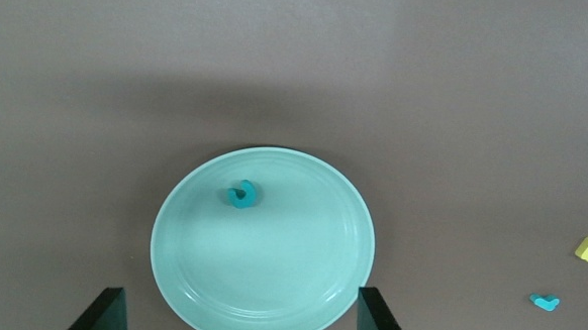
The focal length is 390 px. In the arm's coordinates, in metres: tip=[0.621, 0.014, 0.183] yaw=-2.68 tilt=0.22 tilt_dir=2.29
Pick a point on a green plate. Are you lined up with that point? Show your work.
Green plate: at (275, 305)
Going straight down, the gripper lands at: (243, 160)
Gap right in the image ≈ 0.024 m
Gap up in the image ≈ -0.152 m
Image right, in the arm's axes = (cos(yaw), sin(yaw)) = (cos(-2.68), sin(-2.68)) = (-0.895, -0.445)
Image up, in the arm's axes = (-sin(yaw), cos(yaw)) = (0.445, -0.895)
Move = gap right × image right + gap up × image up = 0.024 × (-0.895, -0.445) + (-0.152) × (0.445, -0.895) = (-0.089, 0.125) m
Goal = tip + move = (0.621, 0.014) + (-0.089, 0.125) = (0.532, 0.139) m
Distance to move = √((-0.089)² + 0.125²) = 0.153 m
Lined up (within 0.02 m)? 0.153 ≥ 0.02, so no
